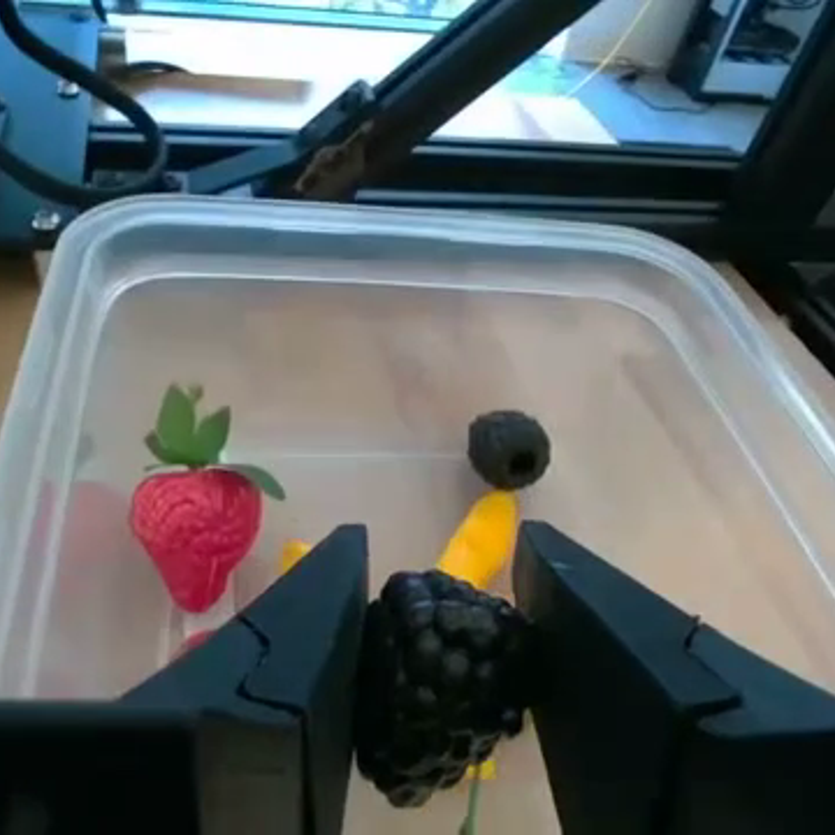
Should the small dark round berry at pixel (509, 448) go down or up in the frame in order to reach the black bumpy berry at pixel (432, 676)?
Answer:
Down.
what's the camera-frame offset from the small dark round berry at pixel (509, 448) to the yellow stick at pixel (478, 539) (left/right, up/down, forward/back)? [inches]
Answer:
Left by 0.4 in / down by 0.9 in / back by 0.5 in.
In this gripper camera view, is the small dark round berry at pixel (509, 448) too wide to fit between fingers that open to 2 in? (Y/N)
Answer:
N.
